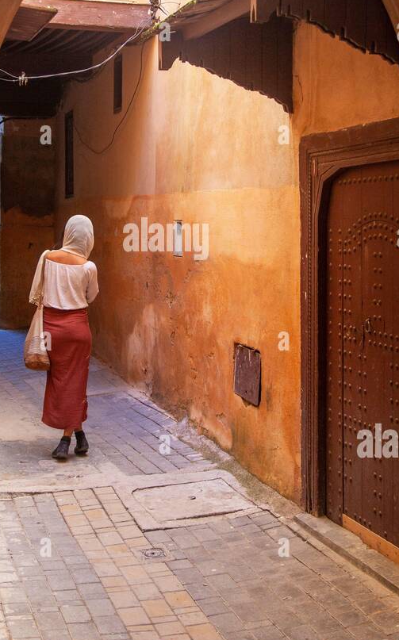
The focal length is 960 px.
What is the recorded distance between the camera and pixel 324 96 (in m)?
6.15

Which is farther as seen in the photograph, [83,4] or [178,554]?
[83,4]

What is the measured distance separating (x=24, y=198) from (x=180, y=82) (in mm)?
8368

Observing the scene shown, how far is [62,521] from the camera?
6435mm

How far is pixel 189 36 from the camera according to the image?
664 centimetres

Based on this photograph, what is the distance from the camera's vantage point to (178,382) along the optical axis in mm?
9537

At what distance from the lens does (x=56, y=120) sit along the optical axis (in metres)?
16.7

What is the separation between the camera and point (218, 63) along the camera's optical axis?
21.8 ft

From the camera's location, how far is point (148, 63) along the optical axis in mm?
10678

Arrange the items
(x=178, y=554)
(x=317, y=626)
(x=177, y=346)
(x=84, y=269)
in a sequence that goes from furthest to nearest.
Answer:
(x=177, y=346), (x=84, y=269), (x=178, y=554), (x=317, y=626)

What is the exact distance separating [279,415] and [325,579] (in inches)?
66.2

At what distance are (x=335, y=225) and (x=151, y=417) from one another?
400 centimetres

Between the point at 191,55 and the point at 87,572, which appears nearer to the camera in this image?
the point at 87,572

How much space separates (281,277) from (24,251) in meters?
11.1

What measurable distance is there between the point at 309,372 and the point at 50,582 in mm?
2199

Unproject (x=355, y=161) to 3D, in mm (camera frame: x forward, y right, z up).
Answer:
(5803, 943, 959)

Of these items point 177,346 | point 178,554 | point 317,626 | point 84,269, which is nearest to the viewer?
point 317,626

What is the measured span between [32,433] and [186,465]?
1758 mm

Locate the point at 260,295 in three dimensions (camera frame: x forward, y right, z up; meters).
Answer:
(7.30, 0.46, 0.19)

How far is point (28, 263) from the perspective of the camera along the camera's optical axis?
17.3 m

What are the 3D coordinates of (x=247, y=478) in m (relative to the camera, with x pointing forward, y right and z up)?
(7.40, 0.36, -1.20)

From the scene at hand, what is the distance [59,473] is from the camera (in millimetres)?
7486
